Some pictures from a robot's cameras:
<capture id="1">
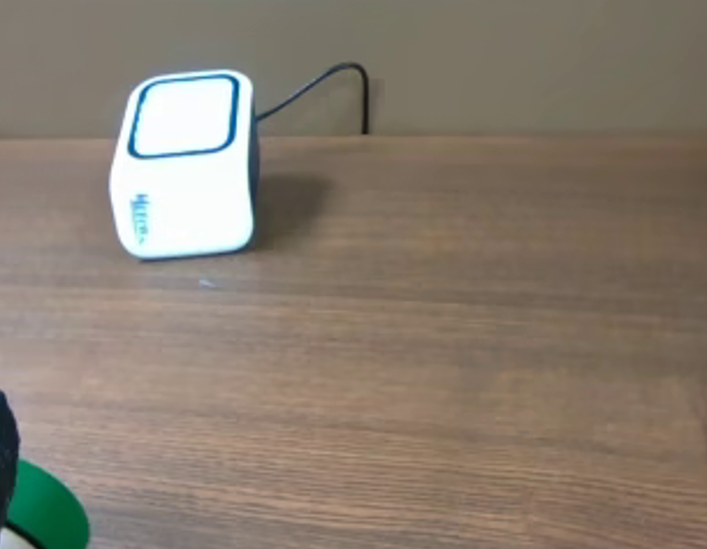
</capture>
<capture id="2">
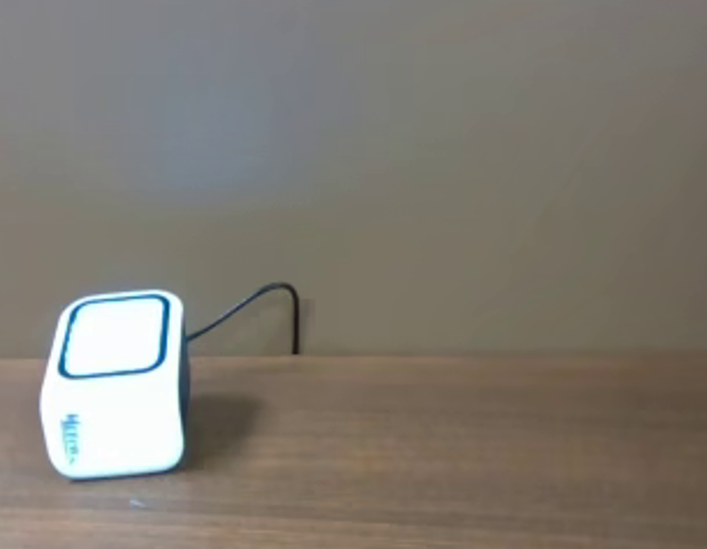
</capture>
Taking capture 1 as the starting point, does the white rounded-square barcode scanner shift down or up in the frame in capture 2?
down

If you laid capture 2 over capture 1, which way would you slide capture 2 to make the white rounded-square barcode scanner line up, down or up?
up

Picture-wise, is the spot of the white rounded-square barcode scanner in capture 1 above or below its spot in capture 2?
above

